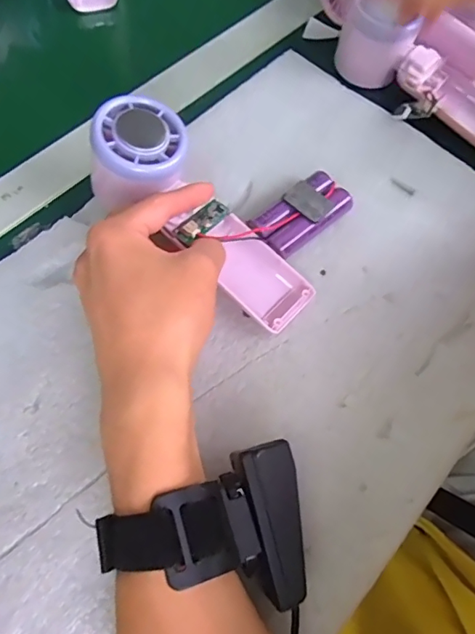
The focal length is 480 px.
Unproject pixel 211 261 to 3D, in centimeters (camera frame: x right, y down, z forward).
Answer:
(-1.4, -2.9, 25.1)

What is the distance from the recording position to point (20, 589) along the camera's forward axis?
23.2 cm

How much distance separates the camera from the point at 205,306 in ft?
0.763

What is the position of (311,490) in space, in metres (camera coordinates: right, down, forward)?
(0.040, 0.093, 0.257)

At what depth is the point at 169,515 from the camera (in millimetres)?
187

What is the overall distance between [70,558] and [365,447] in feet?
0.542

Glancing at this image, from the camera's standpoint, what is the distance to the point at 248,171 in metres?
0.344

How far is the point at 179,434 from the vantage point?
20.1 centimetres

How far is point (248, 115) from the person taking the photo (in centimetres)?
36.1

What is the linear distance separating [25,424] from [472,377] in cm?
26.0

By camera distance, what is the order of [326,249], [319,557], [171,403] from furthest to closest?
[326,249]
[319,557]
[171,403]

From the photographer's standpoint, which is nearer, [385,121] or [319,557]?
[319,557]

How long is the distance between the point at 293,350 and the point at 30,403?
0.508ft

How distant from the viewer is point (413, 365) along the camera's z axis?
11.38 inches

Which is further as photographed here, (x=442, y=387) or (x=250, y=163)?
(x=250, y=163)

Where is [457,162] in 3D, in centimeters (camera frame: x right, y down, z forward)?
(16.2, -11.4, 35.2)

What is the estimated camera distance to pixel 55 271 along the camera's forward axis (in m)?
0.306

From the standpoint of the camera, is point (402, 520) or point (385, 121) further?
point (385, 121)

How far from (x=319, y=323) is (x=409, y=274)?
70mm

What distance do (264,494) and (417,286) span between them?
0.170 metres

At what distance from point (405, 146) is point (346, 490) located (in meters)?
0.251

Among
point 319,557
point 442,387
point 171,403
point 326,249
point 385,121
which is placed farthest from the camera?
point 385,121

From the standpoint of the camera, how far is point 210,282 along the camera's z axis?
0.241m
